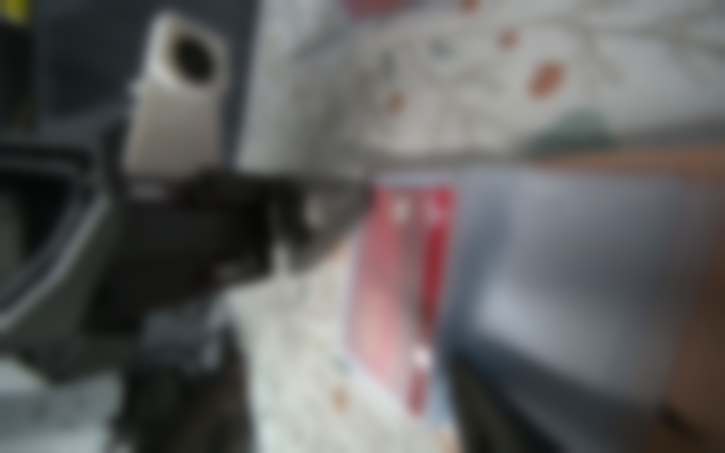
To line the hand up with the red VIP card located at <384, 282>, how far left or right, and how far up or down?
0.018 m right; 0.010 m up.
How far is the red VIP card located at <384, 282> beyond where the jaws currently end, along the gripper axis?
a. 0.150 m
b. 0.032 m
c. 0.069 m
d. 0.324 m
b
